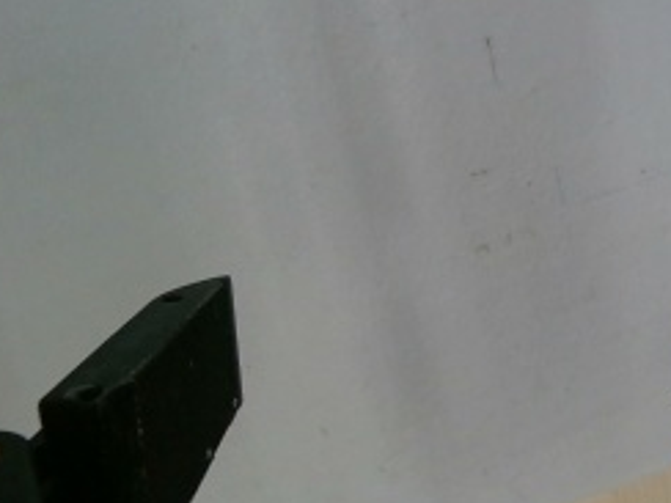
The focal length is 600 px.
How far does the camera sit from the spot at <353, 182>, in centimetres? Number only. 21.3
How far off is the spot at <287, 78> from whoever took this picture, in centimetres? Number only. 20.7
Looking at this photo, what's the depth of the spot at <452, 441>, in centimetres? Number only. 22.9
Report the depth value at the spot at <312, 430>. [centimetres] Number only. 22.8
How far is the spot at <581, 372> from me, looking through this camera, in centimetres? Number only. 22.5
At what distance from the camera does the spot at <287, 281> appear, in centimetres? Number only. 21.9
